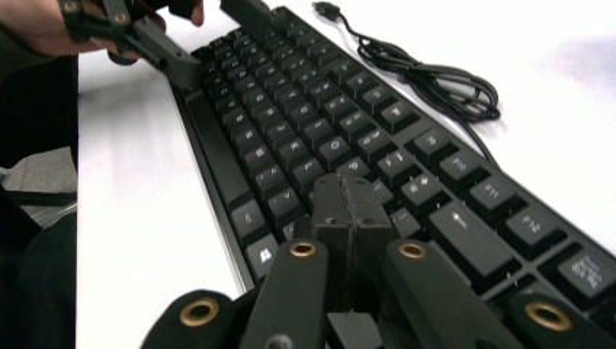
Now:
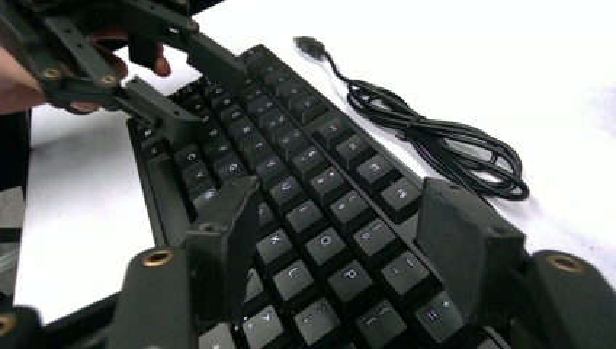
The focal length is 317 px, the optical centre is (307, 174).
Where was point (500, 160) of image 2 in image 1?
[481, 94]
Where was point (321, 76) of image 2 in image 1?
[337, 36]
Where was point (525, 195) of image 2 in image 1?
[497, 117]
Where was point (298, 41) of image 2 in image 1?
[316, 5]
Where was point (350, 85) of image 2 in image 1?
[361, 39]
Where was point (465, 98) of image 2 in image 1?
[459, 51]
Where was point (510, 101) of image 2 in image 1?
[497, 53]
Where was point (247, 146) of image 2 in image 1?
[272, 83]
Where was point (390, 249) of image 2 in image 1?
[385, 150]
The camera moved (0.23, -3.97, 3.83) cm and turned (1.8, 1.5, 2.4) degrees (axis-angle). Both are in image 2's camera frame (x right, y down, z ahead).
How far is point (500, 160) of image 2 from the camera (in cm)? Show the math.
Match in image 1: (481, 94)
Lens distortion: small
With the camera's turn undone = (481, 94) rotated by (-1.8, -1.5, -2.4) degrees = (466, 99)
Parallax in y = 99 - 160 = -61 px
Pixels from centre = 99 - 174 = -75 px
Depth = (focal length * move down - pixels from centre * move ahead) / parallax = (317 * (-3.97) - (-75) * 3.83) / (-61) = (-1258.49 - (-287.25)) / (-61) = -971.24 / (-61) = 15.9 cm
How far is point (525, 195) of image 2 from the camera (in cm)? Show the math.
Match in image 1: (497, 117)
Lens distortion: small
With the camera's turn undone = (497, 117) rotated by (-1.8, -1.5, -2.4) degrees = (483, 120)
Parallax in y = 120 - 195 = -75 px
Pixels from centre = 120 - 174 = -54 px
Depth = (focal length * move down - pixels from centre * move ahead) / parallax = (317 * (-3.97) - (-54) * 3.83) / (-75) = (-1258.49 - (-206.82)) / (-75) = -1051.67 / (-75) = 14.0 cm
